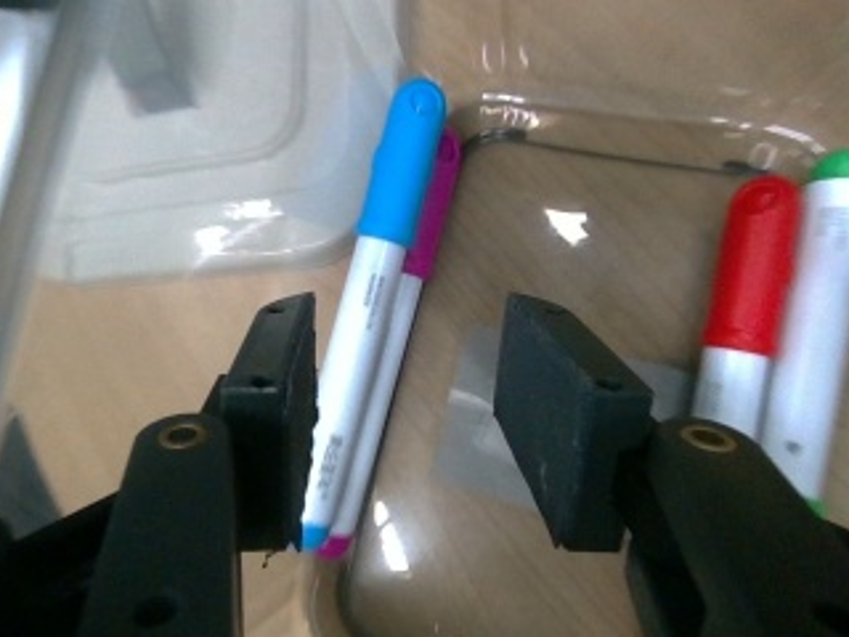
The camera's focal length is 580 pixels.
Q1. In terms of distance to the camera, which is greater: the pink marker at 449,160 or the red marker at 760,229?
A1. pink marker

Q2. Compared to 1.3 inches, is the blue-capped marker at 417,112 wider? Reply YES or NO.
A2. NO

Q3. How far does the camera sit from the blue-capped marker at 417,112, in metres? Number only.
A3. 0.158

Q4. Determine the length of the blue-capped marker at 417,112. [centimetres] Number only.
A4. 13.6

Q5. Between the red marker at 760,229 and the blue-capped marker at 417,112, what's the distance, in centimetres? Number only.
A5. 9.4

